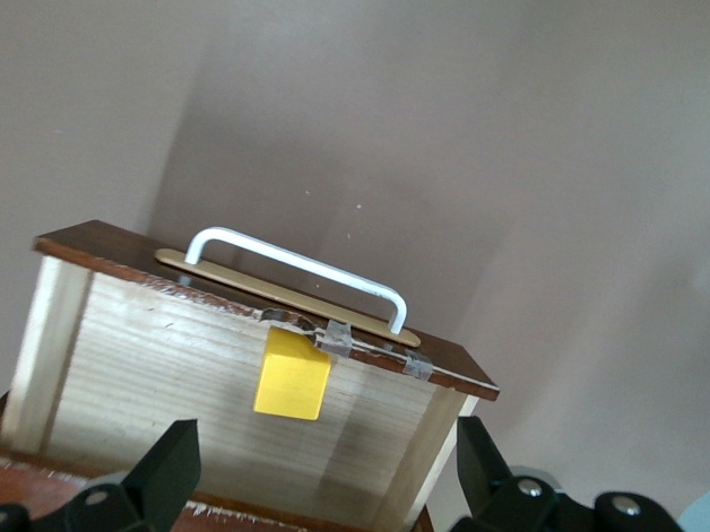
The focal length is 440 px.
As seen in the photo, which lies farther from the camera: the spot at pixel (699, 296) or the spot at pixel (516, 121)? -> The spot at pixel (699, 296).
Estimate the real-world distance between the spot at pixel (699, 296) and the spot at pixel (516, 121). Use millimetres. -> 330 mm.
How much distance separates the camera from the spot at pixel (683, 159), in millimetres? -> 473 mm.
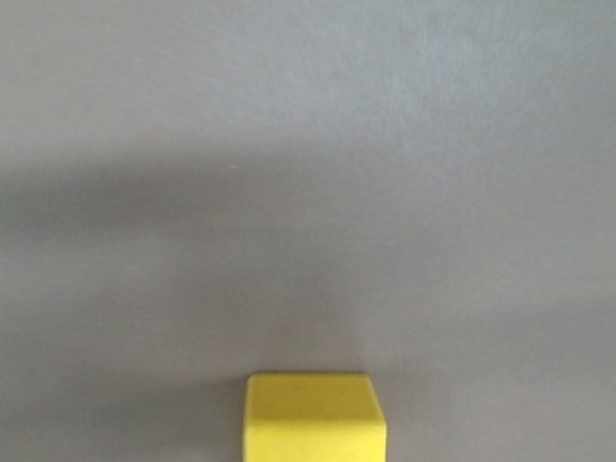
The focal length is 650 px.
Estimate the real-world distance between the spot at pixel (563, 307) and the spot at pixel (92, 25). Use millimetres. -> 217 mm.
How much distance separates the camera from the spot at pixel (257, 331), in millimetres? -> 265 mm.
